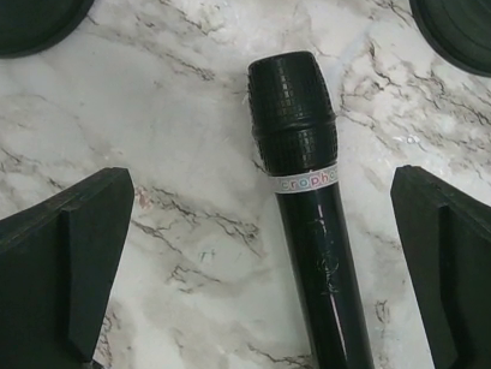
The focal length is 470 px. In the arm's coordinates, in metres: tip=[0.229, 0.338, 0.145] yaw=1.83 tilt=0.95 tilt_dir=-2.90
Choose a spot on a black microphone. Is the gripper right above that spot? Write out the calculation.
Black microphone: pixel (294, 126)
Where the gripper would land: (264, 169)
Error right in the image ~ 0.015 m
Error up in the image ~ 0.022 m
Image right, in the arm's axes = (cos(yaw), sin(yaw)) = (cos(1.83), sin(1.83)) = (-0.256, 0.967)
Image up, in the arm's axes = (-sin(yaw), cos(yaw)) = (-0.967, -0.256)
Move = error right * image right + error up * image up = 0.015 * (-0.256, 0.967) + 0.022 * (-0.967, -0.256) = (-0.025, 0.009) m
Goal = tip + move = (0.229, 0.338) + (-0.025, 0.009) = (0.204, 0.347) m
Length of the move = sqrt((-0.025)**2 + 0.009**2) = 0.027 m
Lined up (within 0.02 m)? 0.027 >= 0.02, so no
